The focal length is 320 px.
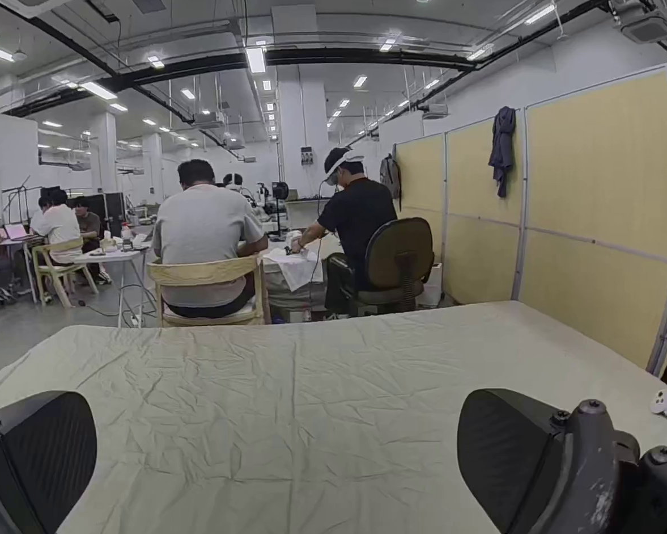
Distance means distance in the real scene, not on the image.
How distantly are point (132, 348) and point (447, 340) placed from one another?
1081mm

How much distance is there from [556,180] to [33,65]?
362.99 inches

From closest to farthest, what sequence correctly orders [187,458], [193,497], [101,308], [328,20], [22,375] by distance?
[193,497]
[187,458]
[22,375]
[101,308]
[328,20]

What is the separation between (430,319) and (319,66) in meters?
6.612

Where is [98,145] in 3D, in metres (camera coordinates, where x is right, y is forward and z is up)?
(-5.304, 5.617, 2.731)

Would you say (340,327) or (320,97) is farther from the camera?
(320,97)

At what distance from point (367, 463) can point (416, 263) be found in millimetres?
1272

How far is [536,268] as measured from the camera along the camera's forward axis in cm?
155.6

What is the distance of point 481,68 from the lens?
19.538 ft

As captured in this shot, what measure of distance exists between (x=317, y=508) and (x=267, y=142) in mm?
7530

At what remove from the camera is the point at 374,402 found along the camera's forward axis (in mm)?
742

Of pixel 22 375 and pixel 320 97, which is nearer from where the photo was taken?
pixel 22 375

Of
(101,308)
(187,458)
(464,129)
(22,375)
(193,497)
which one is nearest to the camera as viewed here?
(193,497)

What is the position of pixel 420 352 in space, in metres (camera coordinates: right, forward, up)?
(0.272, 0.965, -0.263)

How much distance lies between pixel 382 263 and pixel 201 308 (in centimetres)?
91.6

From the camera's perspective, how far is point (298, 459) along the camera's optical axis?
22.16 inches

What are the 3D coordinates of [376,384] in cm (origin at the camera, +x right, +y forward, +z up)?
(11.9, 81.6, -30.8)

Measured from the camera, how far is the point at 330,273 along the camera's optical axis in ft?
7.099

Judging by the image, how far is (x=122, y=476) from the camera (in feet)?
1.472

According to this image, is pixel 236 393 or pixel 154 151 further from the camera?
pixel 154 151

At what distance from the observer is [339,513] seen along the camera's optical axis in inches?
17.35

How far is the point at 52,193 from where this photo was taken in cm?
245.3

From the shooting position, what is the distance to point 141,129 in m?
6.335
